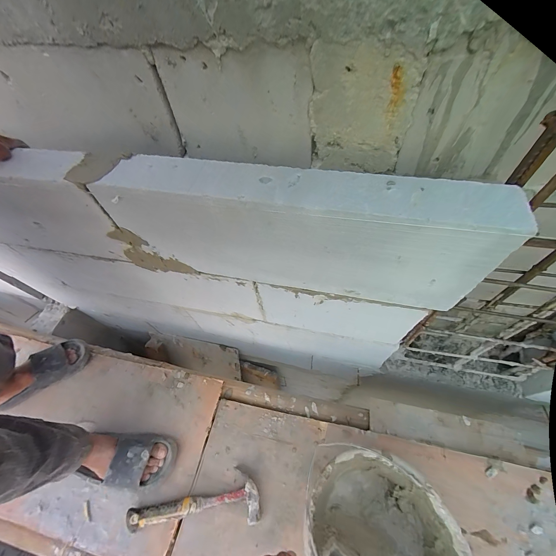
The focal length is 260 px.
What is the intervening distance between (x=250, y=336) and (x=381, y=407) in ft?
1.325

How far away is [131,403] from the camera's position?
0.728m

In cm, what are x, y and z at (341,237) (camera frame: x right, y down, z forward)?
(8.4, -5.4, 35.0)

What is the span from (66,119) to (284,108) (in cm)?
44.7

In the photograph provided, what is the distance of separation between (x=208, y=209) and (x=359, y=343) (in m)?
0.489

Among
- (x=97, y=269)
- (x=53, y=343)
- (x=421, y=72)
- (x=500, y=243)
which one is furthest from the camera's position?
(x=53, y=343)

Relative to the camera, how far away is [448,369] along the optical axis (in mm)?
768

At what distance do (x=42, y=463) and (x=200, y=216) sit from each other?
1.659 feet

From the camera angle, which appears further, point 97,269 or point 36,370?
point 36,370

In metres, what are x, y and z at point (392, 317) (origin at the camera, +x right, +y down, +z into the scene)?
(0.218, 0.076, 0.503)

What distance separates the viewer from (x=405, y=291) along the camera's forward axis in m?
0.418

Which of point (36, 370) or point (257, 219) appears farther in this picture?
point (36, 370)

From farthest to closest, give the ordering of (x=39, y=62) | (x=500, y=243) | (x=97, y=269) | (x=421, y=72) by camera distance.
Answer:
(x=97, y=269) > (x=39, y=62) > (x=421, y=72) > (x=500, y=243)

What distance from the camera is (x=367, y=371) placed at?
2.742 ft

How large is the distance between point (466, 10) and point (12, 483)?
864mm

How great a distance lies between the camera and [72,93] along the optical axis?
19.18 inches

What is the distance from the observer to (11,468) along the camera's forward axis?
40.5 centimetres

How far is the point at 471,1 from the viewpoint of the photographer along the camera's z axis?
0.261m

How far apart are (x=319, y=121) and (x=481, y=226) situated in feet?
0.928

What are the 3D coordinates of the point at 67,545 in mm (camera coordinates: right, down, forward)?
(-448, 569, 564)

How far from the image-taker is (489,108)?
353mm

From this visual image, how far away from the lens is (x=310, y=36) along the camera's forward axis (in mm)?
346

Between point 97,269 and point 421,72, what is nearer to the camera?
point 421,72
